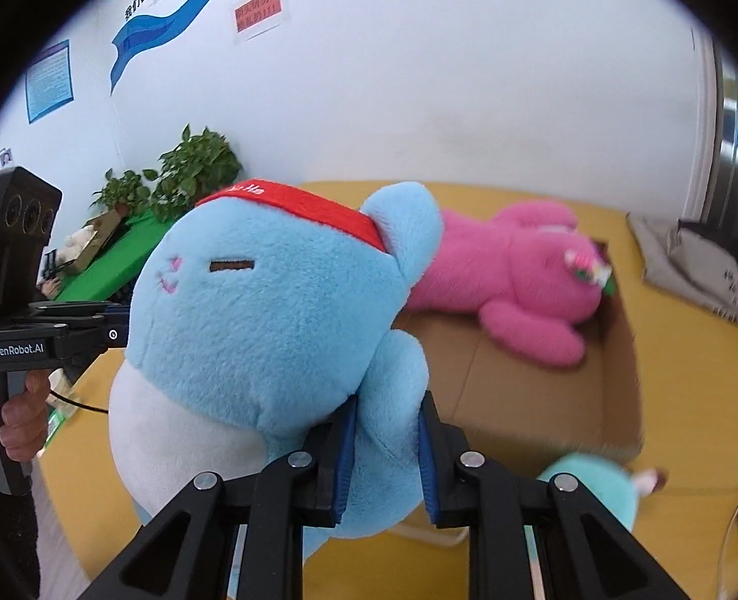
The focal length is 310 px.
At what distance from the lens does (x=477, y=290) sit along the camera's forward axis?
348mm

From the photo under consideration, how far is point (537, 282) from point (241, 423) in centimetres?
32.9

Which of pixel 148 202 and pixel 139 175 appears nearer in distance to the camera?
pixel 148 202

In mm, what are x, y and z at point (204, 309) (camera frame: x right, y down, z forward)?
(-46, 2, 79)

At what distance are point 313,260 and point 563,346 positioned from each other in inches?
12.42

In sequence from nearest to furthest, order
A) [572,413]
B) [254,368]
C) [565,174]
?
[254,368]
[572,413]
[565,174]

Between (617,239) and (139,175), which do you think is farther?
(139,175)

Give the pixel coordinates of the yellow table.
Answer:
(688, 411)

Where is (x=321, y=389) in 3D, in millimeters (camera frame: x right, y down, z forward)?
(-14, 27, 90)

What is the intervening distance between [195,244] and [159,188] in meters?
1.331

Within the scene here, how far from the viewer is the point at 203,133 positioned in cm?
110.0

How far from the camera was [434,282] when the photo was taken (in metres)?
0.362

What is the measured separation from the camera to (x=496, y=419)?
275 mm

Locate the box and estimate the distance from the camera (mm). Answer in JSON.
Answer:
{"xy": [622, 371], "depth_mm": 228}

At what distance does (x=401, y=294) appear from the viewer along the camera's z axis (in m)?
0.107

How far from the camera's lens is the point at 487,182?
0.807 meters

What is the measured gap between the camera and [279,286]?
84 millimetres

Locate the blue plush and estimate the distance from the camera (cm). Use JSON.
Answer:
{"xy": [262, 330], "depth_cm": 8.1}

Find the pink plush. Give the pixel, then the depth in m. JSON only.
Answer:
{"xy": [511, 279], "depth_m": 0.336}

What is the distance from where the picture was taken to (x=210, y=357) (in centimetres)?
7.9

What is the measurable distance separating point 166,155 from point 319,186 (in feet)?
2.481
